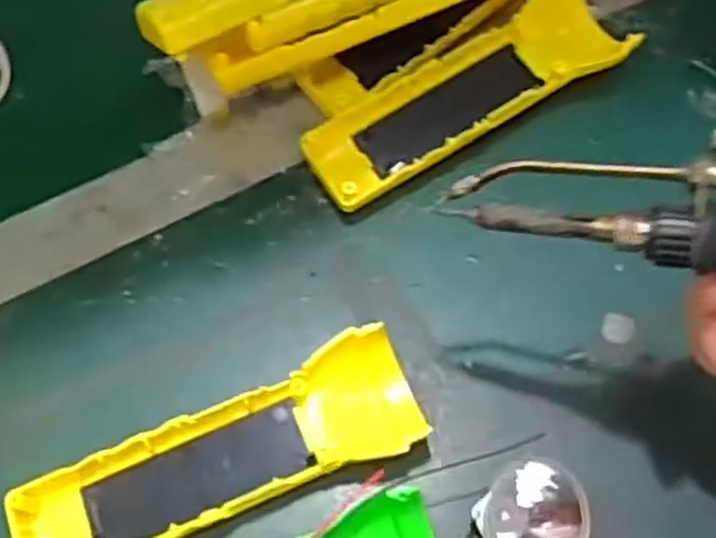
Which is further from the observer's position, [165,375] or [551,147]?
[551,147]

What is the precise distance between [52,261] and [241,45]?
5.19 inches

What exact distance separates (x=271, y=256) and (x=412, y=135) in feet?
0.300

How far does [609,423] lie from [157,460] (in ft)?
0.611

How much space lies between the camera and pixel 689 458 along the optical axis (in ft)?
1.133

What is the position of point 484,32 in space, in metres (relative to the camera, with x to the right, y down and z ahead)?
(0.062, -0.115, 0.416)

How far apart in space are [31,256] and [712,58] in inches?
13.55

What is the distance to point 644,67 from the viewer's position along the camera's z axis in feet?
1.404

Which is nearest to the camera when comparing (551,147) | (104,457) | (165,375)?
(104,457)

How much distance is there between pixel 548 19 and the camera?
16.49 inches

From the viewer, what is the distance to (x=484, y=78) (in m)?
0.420

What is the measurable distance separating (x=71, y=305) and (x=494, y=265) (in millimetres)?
192

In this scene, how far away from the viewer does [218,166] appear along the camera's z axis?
40.9 centimetres

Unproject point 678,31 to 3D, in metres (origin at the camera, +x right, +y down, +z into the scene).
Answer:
(0.162, -0.120, 0.435)

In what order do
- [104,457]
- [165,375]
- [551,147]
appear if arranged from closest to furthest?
[104,457] < [165,375] < [551,147]

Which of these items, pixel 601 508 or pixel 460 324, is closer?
pixel 601 508

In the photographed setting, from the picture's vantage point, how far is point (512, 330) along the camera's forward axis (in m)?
0.377

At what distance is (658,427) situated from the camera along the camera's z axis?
1.153ft

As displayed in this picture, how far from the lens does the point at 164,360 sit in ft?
1.234

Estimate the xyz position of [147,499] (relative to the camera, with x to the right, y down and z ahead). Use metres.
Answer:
(-0.086, 0.094, 0.347)

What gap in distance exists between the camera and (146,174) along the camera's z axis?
409 mm

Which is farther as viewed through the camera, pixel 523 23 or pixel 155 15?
pixel 523 23

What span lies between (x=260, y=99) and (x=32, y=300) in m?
0.147
